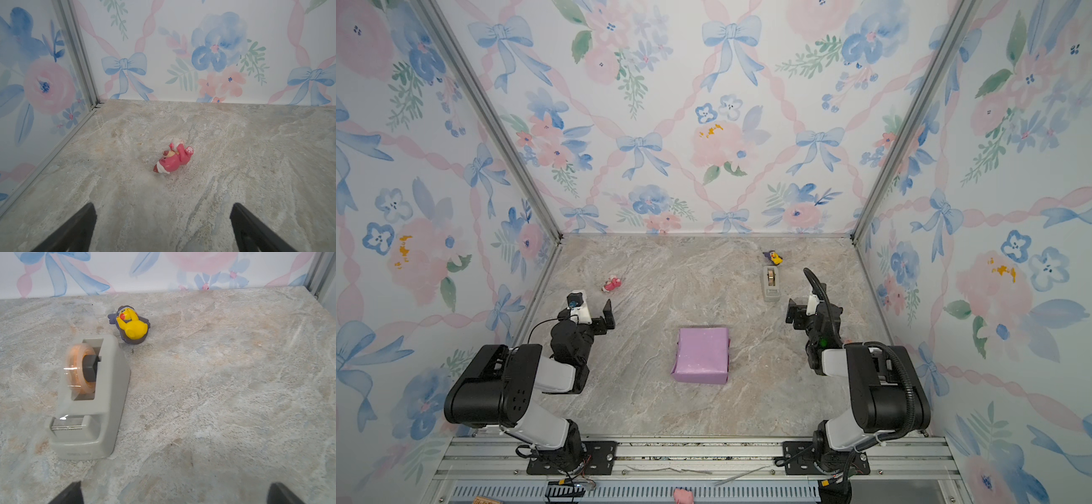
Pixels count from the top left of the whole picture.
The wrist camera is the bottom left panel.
Please estimate how far the grey tape dispenser at pixel (89, 401) lies ahead of the gripper tips along its pointing axis. Measure in m. Roughly is fine.
0.10 m

Lateral offset, tool tip to the grey tape dispenser at pixel (89, 401)? Measure in m. Roughly is fine.
0.08 m to the left

